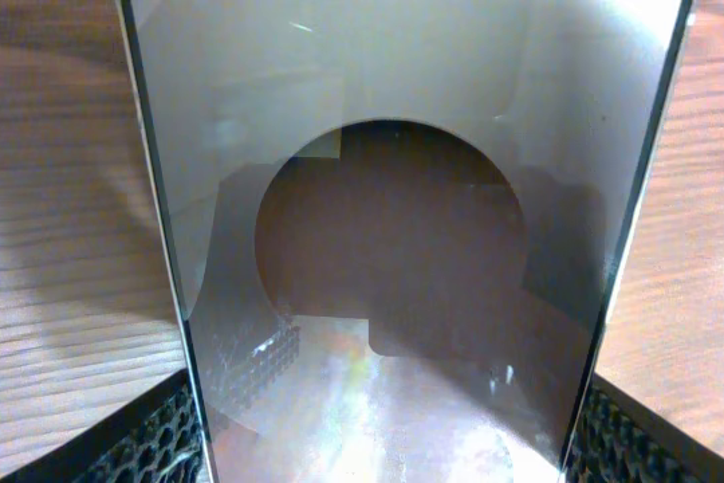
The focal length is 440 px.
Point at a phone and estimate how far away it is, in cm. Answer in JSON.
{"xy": [401, 142], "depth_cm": 6.5}
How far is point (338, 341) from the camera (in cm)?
8.2
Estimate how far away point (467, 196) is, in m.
0.069
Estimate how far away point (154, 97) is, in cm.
6.3
